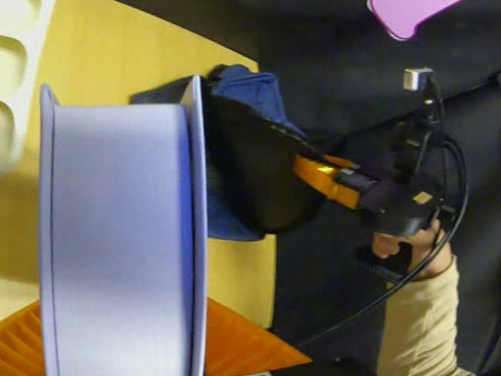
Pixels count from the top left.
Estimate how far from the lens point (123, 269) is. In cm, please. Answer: roughly 8.0 cm
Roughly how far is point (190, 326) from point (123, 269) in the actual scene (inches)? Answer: roughly 1.0 in
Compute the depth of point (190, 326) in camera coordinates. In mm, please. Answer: roughly 85 mm
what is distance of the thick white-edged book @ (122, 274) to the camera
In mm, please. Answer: roughly 80 mm
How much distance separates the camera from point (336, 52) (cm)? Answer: roughly 77.3 cm
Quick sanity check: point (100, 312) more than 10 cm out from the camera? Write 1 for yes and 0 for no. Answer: 0
